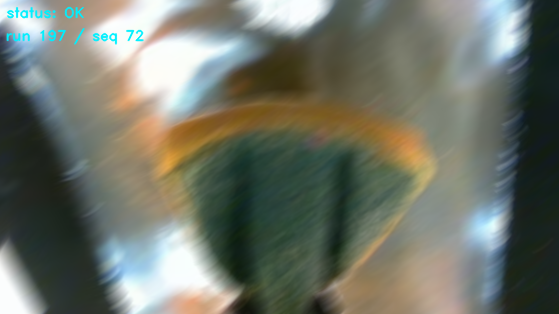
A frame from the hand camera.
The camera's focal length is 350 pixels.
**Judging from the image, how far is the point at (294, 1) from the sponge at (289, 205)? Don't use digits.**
Eight centimetres

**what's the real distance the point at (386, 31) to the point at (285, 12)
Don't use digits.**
Four centimetres

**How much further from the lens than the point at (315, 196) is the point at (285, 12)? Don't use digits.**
Five centimetres

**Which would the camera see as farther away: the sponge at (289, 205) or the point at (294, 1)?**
The point at (294, 1)

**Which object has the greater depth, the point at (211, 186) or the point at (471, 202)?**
The point at (471, 202)

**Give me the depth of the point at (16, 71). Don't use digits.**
Eleven centimetres

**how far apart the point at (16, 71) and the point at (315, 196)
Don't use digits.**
Eleven centimetres

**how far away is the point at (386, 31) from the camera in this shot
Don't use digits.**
Twelve centimetres

